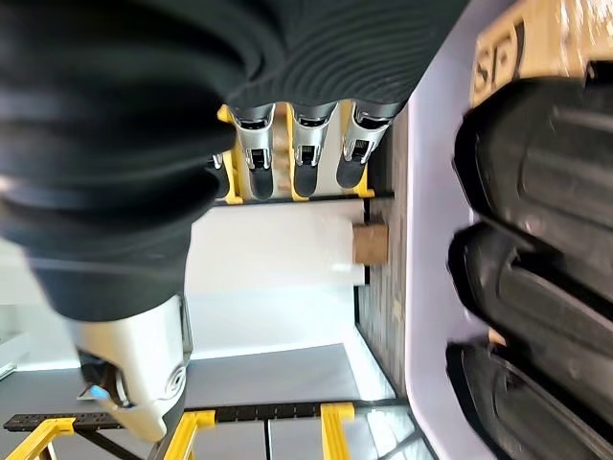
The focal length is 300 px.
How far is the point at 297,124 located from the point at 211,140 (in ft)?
0.308

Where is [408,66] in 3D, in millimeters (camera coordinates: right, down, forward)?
(29, -44, 75)

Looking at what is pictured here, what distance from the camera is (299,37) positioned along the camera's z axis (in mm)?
61

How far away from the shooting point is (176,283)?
7.6 centimetres

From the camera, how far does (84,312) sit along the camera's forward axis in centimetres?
6.8

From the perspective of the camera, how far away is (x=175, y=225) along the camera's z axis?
63mm

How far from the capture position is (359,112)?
0.391ft

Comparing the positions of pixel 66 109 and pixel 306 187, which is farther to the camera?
pixel 306 187

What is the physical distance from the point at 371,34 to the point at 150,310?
79 mm

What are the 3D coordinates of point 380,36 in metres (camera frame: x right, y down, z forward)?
(0.019, -0.044, 0.065)

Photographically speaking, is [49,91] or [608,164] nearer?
[49,91]

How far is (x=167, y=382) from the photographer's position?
0.086 metres

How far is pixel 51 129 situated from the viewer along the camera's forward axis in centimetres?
4.7

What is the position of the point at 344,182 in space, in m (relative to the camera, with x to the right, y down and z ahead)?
(0.033, -0.039, 0.189)

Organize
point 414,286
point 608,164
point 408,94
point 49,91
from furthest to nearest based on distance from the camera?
point 414,286 → point 608,164 → point 408,94 → point 49,91

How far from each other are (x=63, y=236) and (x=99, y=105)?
0.080 feet

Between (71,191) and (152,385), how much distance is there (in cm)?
5.7

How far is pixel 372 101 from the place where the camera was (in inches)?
3.44

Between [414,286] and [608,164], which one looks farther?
[414,286]

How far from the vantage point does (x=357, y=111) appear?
122 millimetres

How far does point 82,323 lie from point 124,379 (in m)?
0.020

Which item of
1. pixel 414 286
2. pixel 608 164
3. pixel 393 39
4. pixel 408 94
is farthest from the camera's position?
pixel 414 286
